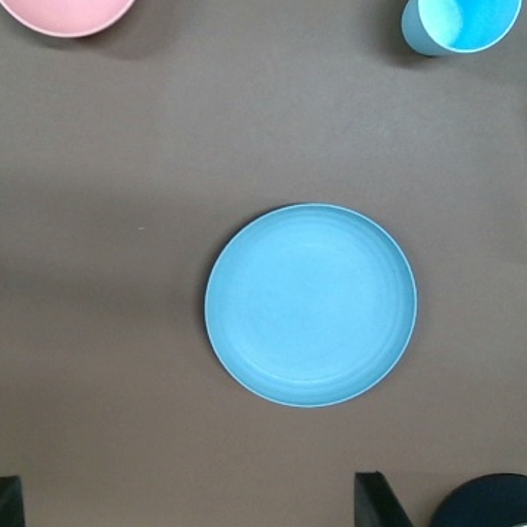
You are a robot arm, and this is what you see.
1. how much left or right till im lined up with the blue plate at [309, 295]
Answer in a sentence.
The left/right gap between the gripper fingers and the blue plate measures 9.4 centimetres right.
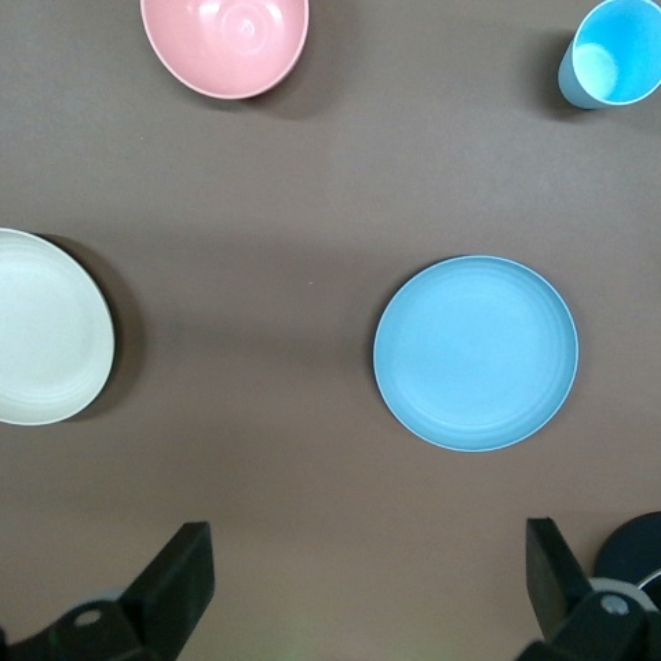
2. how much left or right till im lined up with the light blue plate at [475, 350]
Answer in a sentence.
The left/right gap between the gripper fingers and the light blue plate measures 8.4 centimetres right.
